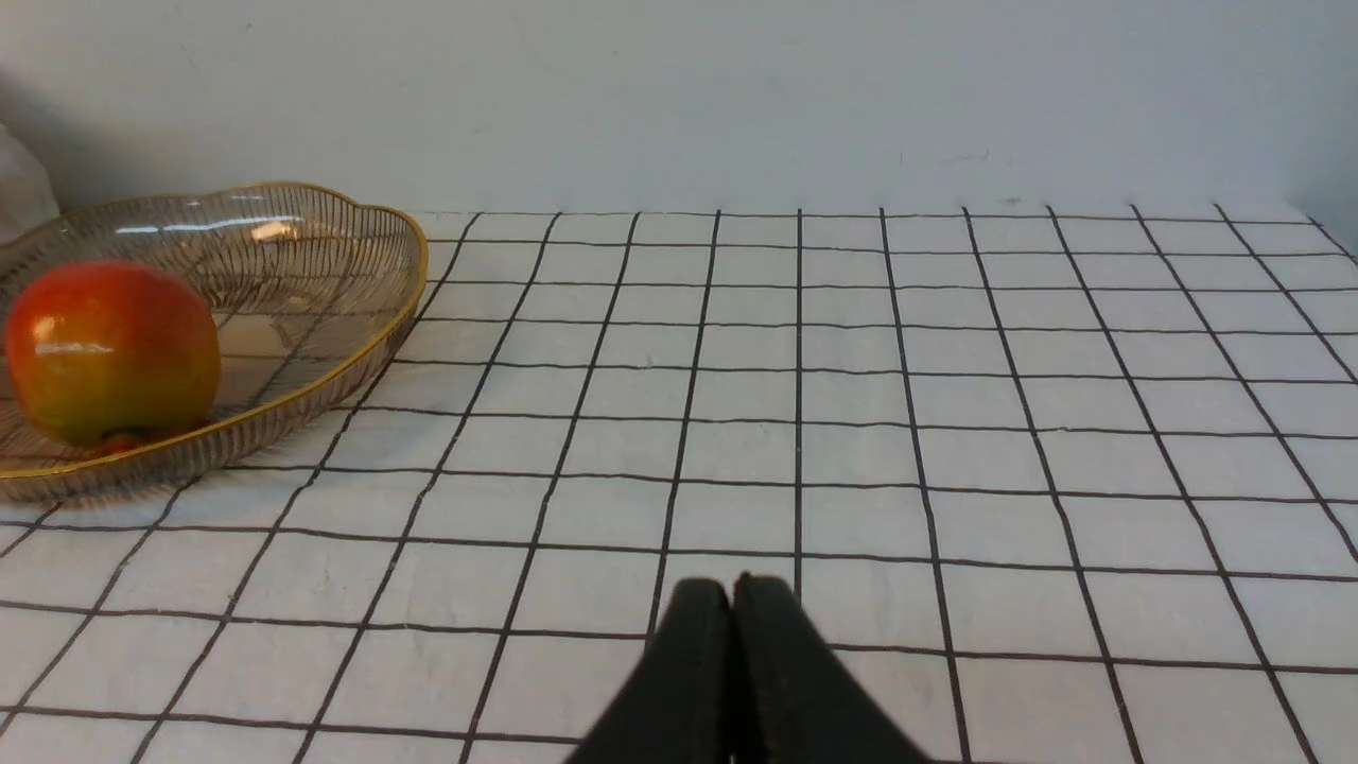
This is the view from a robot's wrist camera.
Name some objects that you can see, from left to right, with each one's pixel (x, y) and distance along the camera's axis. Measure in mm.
1. red and yellow apple: [104, 354]; 361 mm
2. gold wire basket: [311, 291]; 511 mm

